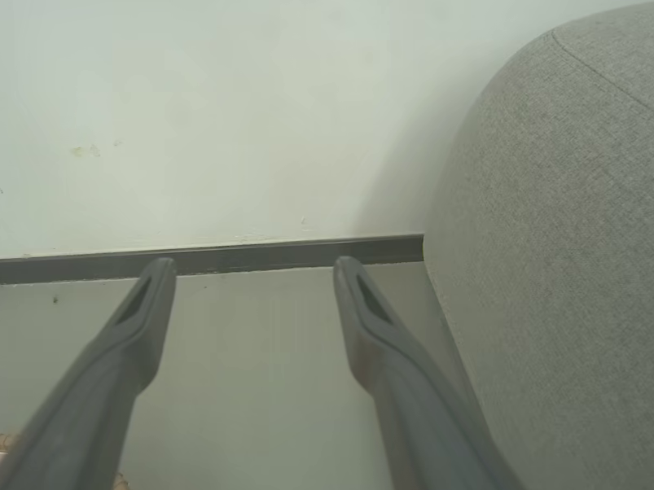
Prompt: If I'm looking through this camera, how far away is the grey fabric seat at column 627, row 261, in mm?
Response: 189 mm.

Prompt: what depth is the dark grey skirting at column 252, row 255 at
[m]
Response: The dark grey skirting at column 252, row 255 sits about 0.530 m away.

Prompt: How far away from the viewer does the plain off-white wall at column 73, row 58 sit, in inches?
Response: It's 13.3 in away.

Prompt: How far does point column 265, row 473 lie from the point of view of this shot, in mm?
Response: Roughly 373 mm from the viewpoint.

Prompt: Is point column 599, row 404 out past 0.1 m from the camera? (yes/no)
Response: Yes

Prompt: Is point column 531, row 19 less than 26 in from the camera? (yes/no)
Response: Yes

